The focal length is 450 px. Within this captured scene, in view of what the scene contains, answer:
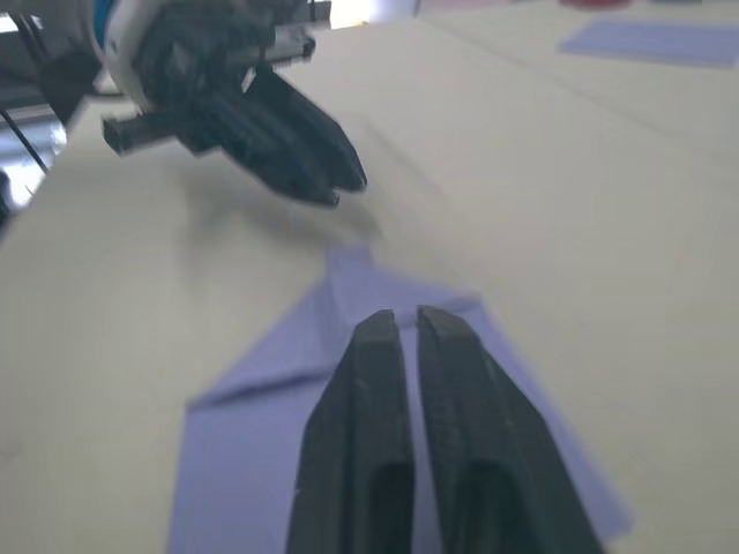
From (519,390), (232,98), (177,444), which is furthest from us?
(232,98)

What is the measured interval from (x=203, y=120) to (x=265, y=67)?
3.8 centimetres

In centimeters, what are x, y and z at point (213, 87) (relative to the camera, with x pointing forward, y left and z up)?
(18.4, 6.4, 7.7)

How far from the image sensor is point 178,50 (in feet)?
0.586

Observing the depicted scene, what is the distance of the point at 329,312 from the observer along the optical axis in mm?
168

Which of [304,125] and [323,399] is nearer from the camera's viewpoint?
[323,399]

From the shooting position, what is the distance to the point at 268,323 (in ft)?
0.550

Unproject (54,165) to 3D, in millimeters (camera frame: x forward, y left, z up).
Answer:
(279, 197, 68)

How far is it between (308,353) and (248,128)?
9.4 centimetres

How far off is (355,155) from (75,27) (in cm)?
14.8

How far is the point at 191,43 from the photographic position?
0.579 ft

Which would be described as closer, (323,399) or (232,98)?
(323,399)

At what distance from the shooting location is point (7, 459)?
0.425 feet

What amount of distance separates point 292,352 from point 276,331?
0.046ft

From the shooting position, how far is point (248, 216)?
0.225 m

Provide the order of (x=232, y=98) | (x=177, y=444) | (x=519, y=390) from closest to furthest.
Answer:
(x=519, y=390), (x=177, y=444), (x=232, y=98)

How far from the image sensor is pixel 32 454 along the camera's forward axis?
0.429 feet

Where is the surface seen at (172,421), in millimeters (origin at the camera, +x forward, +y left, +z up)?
(139, 61, -46)

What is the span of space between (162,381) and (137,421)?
1.5cm

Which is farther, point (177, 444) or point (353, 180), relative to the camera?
point (353, 180)

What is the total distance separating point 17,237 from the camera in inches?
8.62

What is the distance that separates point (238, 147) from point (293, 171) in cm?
2.7

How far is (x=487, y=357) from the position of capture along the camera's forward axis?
7.6cm
